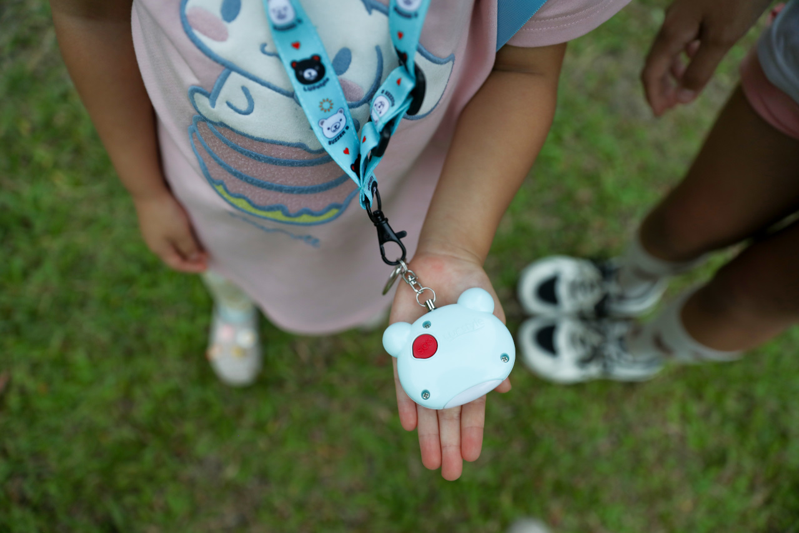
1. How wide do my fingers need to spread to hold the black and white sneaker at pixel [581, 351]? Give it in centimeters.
6.6 cm
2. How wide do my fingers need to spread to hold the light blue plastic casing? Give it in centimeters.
5.5 cm
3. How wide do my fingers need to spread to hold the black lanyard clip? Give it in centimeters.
1.6 cm
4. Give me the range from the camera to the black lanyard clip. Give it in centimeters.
33.7 cm
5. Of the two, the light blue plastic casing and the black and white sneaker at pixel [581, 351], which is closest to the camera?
the light blue plastic casing
